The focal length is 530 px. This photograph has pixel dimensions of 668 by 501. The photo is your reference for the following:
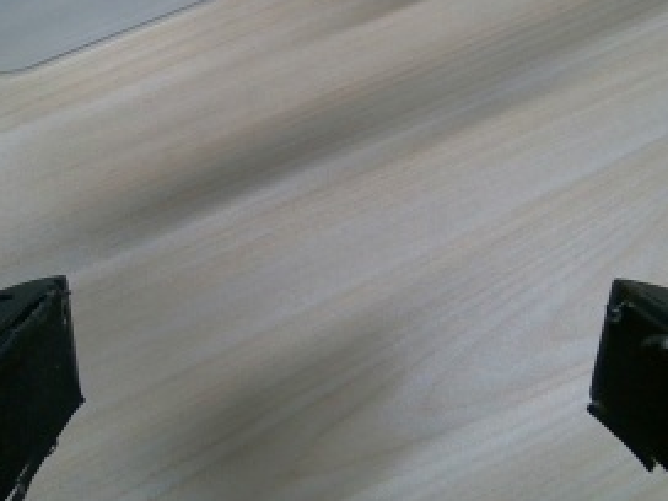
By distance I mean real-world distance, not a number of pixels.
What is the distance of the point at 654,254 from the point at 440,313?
2.79 inches

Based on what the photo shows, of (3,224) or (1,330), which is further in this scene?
(3,224)

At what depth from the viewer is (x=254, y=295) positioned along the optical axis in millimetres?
147

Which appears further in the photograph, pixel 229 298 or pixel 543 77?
pixel 543 77

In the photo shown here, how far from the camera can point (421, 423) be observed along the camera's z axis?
0.488ft

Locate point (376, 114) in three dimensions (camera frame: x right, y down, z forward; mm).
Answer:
(13, -41, 165)

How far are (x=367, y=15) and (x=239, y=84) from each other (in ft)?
0.154

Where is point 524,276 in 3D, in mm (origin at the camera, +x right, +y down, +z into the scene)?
(56, 8, 163)

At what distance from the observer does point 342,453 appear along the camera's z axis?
14.3 centimetres

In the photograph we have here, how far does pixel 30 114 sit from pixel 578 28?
0.569 feet

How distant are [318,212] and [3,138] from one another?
9.2 cm

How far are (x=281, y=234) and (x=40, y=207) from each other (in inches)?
2.66

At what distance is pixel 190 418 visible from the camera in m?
0.138

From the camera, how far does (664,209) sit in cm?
17.5

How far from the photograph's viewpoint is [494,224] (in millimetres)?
164

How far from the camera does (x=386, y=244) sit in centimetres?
15.7

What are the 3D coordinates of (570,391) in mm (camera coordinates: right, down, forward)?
(68, 41, 158)

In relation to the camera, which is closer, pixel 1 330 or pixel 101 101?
pixel 1 330

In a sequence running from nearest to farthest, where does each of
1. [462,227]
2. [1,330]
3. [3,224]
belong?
[1,330] → [3,224] → [462,227]

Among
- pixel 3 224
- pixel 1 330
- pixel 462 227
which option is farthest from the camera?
pixel 462 227

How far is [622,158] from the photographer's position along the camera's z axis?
0.176 m

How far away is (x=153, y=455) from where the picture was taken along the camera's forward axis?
13.4cm

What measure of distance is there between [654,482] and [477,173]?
0.102 m
